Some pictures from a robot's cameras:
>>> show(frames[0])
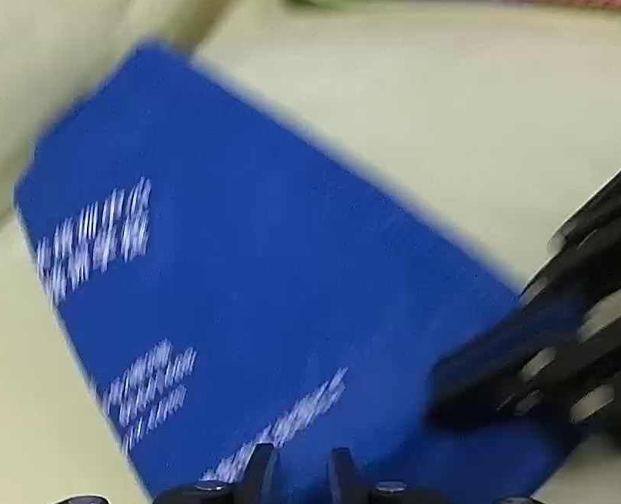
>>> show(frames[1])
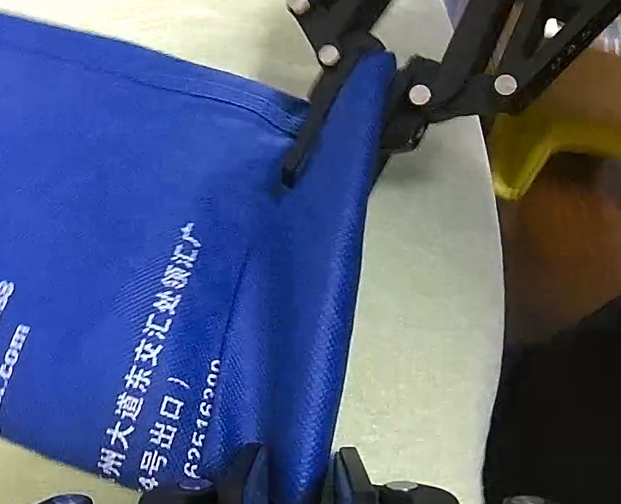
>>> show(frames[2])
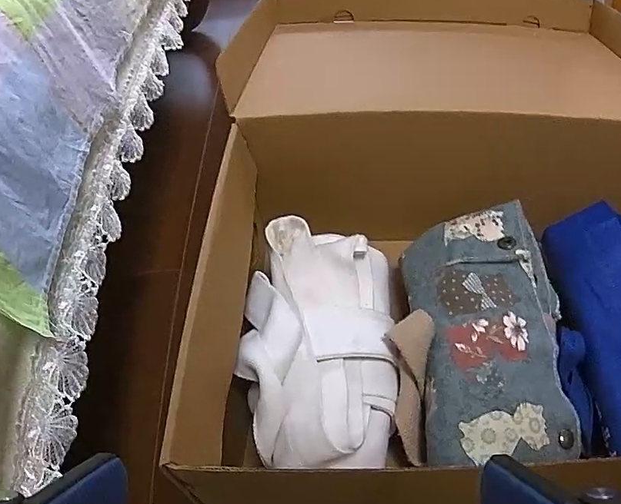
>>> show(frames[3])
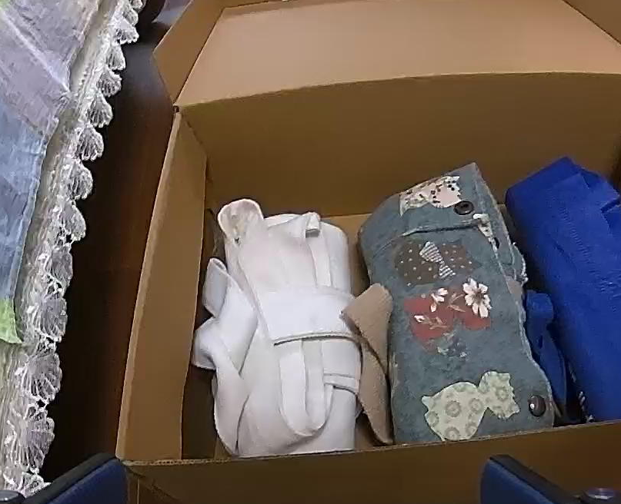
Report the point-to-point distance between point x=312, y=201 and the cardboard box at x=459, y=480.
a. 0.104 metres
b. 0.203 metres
b
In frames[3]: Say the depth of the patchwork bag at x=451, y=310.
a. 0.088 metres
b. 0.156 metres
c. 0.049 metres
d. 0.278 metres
d
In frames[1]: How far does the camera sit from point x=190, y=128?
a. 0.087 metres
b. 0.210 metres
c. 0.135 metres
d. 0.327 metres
b
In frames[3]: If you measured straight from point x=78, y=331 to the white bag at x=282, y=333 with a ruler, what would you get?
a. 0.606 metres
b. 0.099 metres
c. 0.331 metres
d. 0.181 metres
c
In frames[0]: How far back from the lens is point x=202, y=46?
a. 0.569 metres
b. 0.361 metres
a
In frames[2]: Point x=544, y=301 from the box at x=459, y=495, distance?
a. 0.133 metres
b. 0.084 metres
a
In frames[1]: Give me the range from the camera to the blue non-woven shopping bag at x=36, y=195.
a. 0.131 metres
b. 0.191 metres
b
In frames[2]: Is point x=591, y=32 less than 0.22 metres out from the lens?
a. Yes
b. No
b
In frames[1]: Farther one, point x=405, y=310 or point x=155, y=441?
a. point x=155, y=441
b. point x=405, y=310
b
